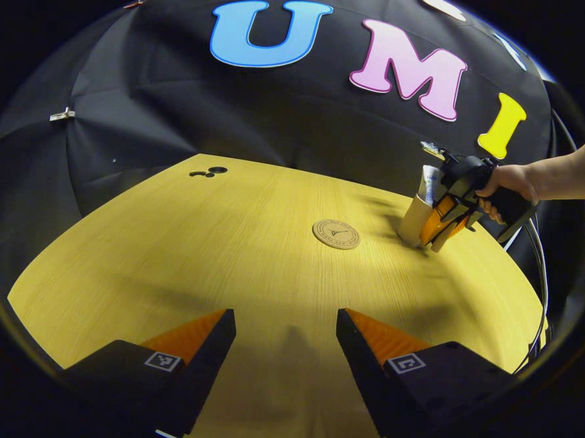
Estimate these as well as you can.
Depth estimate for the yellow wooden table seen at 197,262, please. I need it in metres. 0.249 metres
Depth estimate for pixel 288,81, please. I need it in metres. 0.436 metres
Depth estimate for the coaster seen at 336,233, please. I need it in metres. 0.372 metres
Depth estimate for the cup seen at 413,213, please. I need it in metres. 0.375 metres
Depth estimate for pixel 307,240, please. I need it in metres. 0.341 metres
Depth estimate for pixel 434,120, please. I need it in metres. 0.456 metres
